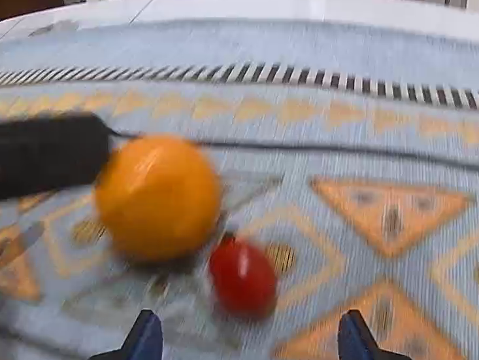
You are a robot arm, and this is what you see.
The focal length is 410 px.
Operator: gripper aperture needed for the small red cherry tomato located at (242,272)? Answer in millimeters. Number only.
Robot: 26
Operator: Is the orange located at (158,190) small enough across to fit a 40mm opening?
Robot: no
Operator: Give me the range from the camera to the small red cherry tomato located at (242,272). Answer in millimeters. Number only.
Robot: 157
